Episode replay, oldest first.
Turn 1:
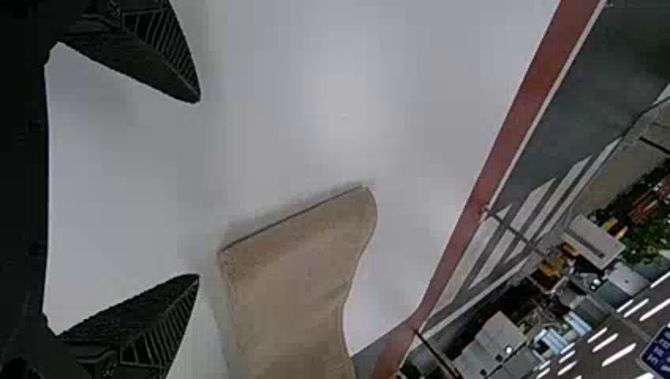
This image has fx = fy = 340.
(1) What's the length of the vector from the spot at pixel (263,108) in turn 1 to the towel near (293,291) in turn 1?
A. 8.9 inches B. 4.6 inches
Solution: A. 8.9 inches
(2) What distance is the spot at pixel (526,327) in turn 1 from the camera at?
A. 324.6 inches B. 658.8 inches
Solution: A. 324.6 inches
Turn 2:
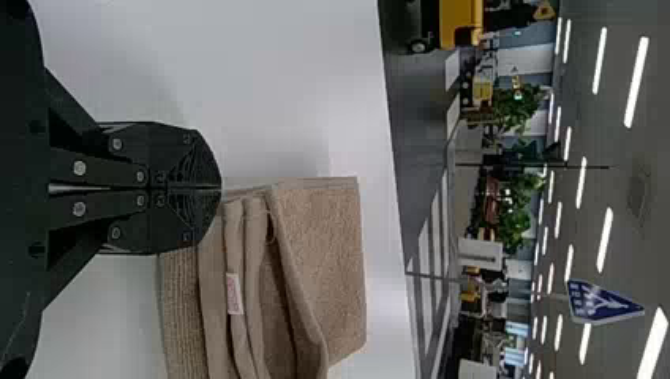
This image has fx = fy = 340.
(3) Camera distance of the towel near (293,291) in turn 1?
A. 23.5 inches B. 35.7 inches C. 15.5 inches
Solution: C. 15.5 inches
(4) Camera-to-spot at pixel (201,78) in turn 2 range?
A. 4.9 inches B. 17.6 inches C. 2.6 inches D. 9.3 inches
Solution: D. 9.3 inches
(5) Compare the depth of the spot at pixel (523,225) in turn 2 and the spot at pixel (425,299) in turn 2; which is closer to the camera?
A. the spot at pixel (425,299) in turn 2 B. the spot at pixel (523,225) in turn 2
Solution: A. the spot at pixel (425,299) in turn 2
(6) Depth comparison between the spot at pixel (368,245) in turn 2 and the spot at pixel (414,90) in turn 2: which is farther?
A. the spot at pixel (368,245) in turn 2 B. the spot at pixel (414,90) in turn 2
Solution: B. the spot at pixel (414,90) in turn 2
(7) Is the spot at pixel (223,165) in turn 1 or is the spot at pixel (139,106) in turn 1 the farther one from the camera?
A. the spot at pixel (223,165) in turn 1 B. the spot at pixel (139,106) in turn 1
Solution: A. the spot at pixel (223,165) in turn 1
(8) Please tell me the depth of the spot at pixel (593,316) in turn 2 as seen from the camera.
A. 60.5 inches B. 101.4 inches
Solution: B. 101.4 inches
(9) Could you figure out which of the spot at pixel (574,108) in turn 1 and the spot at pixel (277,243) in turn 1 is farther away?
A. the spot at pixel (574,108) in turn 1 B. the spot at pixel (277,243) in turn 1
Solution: A. the spot at pixel (574,108) in turn 1
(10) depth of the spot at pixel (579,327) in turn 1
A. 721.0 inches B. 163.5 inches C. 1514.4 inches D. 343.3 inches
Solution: D. 343.3 inches
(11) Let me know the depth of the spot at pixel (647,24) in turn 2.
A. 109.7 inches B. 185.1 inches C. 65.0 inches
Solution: B. 185.1 inches
